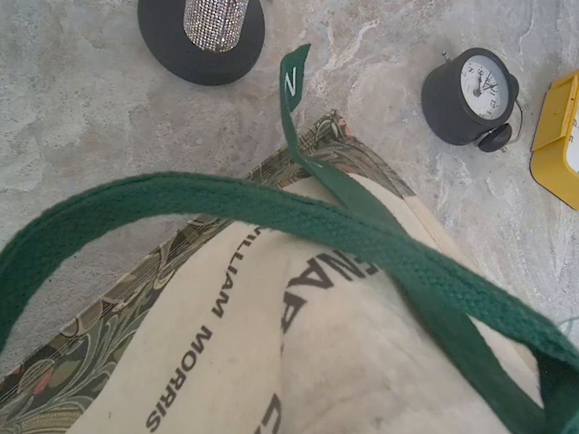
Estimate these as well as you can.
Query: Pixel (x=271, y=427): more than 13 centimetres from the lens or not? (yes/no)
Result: No
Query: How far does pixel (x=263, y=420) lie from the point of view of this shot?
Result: About 8 centimetres
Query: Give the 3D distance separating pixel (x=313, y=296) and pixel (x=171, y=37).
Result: About 31 centimetres
